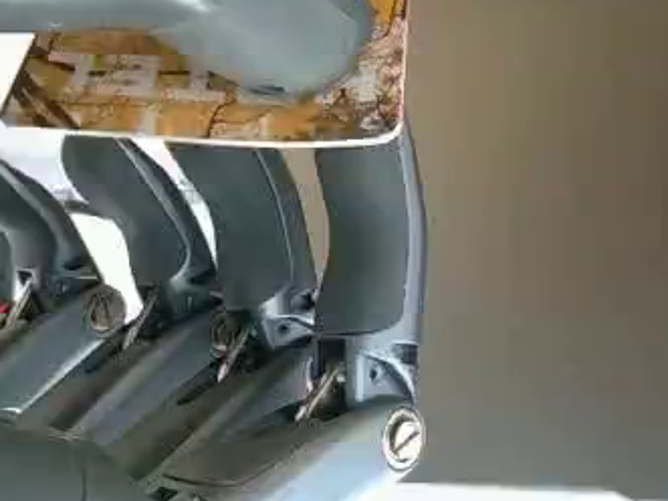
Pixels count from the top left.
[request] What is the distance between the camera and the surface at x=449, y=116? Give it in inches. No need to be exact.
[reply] 10 in.
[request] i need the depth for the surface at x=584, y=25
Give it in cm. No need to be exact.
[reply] 23 cm.
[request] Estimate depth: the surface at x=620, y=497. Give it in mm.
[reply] 180 mm.
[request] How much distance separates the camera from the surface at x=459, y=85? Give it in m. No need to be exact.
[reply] 0.25 m.
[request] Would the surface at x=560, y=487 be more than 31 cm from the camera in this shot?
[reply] No.
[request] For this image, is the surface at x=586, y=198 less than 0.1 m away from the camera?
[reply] No.
